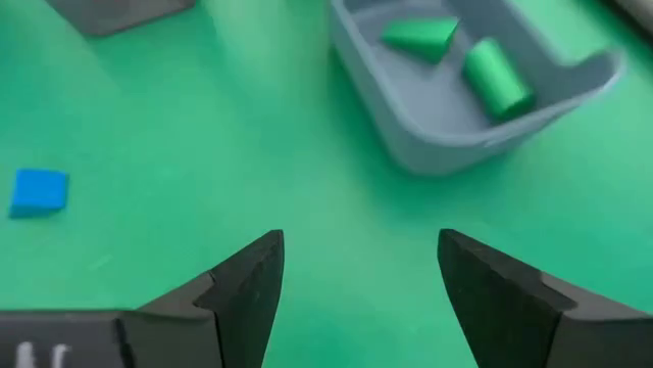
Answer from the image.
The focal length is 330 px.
Q1. Would you need to slide right to line up with the blue block at pixel [42, 184]? Answer yes or no.
A1. No

Q2. Would you need to slide right to line up with the green half-round block at pixel [418, 36]? Answer yes or no.
A2. Yes

Q3. Would you need to slide right to line up with the grey bin at pixel [404, 85]? Answer yes or no.
A3. Yes

Q4. In the wrist cam, what up/down offset separates the end effector's pointing axis from the grey bin at pixel [404, 85]? Answer in centimetres. Reply in plain English.
A4. It's 3.7 centimeters up.

Q5. In the wrist cam, what up/down offset separates the end effector's pointing axis from the green half-round block at pixel [418, 36]? Answer in centimetres. Reply in plain English.
A5. A correction of 7.6 centimeters up.

Q6. Is the gripper going to be short of the green half-round block at pixel [418, 36] even after moving 11 centimeters in the direction it points? Answer yes or no.
A6. Yes

Q7. Measured only along the gripper's pointing direction, how far away from the fingertips is the blue block at pixel [42, 184]? Answer in centimetres. Reply in plain English.
A7. Approx. 12.3 centimeters.

